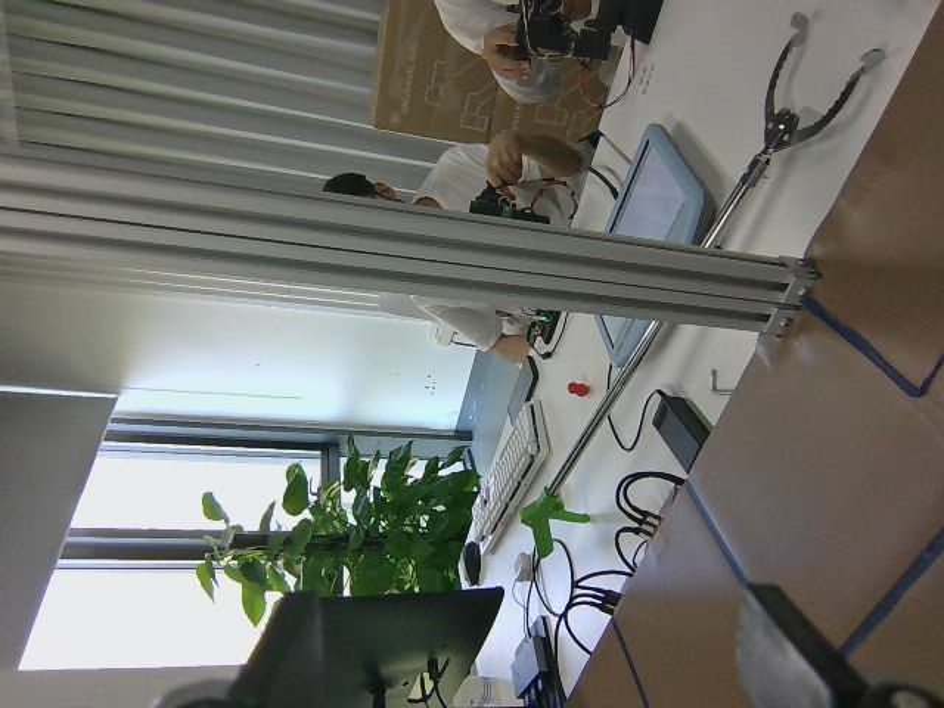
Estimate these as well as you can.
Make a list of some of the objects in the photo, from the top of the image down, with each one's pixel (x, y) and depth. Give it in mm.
- blue tablet: [660, 198], 921 mm
- black power adapter: [683, 428], 829 mm
- white keyboard: [516, 465], 1359 mm
- black computer mouse: [471, 552], 1660 mm

